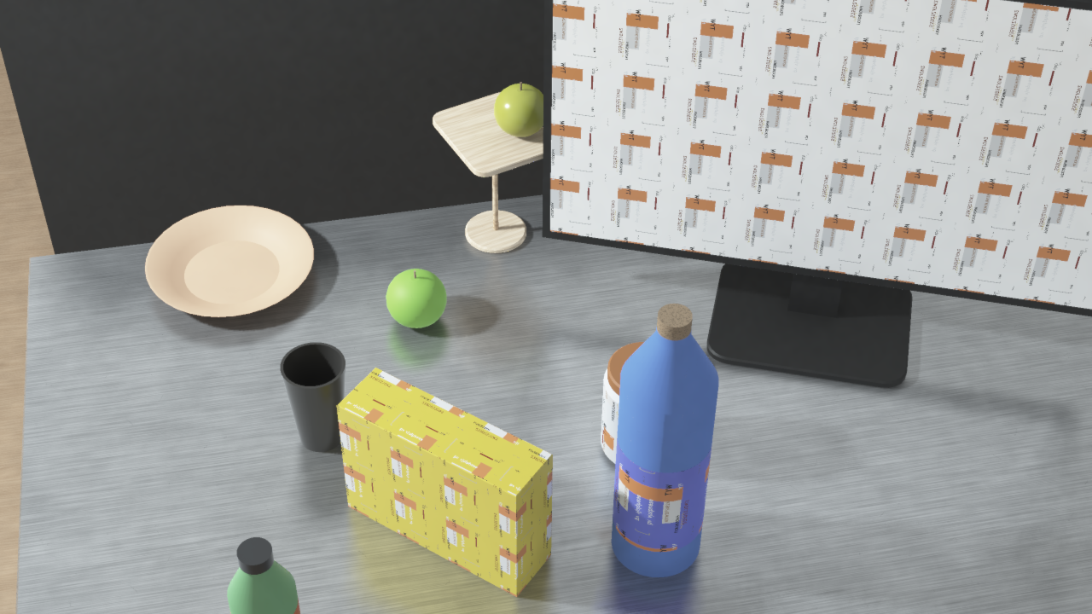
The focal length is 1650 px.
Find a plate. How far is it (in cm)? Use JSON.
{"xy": [229, 261], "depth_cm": 192.1}
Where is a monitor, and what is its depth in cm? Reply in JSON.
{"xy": [828, 160], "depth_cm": 169.3}
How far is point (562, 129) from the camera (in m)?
1.737
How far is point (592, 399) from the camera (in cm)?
177.0
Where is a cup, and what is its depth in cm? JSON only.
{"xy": [315, 392], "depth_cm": 163.8}
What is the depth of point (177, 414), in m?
1.750
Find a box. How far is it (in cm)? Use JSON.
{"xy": [447, 480], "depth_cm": 152.5}
